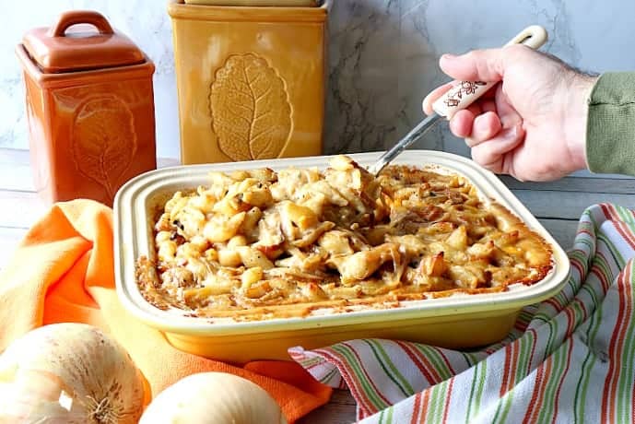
In this photo, of the metal spoon at (457, 99) and the yellow casserole dish at (324, 323), the one closer to the camera is the yellow casserole dish.
The baked macaroni and cheese at (332, 241) is at a depth of 94.6 centimeters.
The camera's distance to the brown ceramic canister at (86, 108) comes out to 108.6 centimeters.
Of the two, the spot at (54, 220) and the spot at (489, 307), the one nearest the camera is the spot at (489, 307).
The camera depth at the brown canister lid at (80, 44) is 107.6 centimeters.
The photo places the spot at (207, 97) at a depth of 114.1 centimeters.
